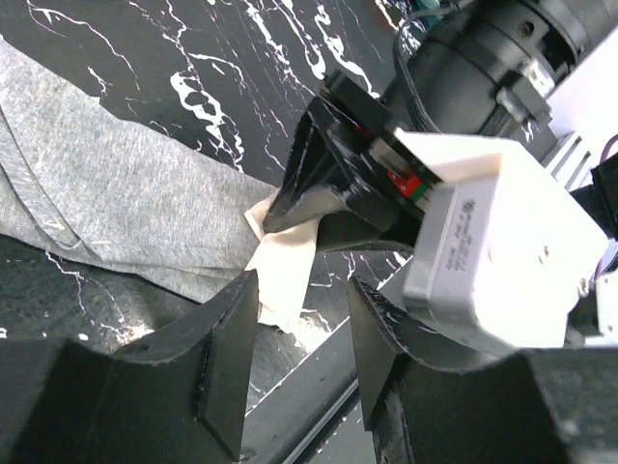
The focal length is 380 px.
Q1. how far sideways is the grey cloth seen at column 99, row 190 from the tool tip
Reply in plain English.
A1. Seen from the wrist camera, the grey cloth is offset from the fingertips by 106 mm to the left.

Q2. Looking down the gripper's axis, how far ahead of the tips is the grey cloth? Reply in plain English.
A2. Along where the gripper points, the separation between its tips and the grey cloth is 58 mm.

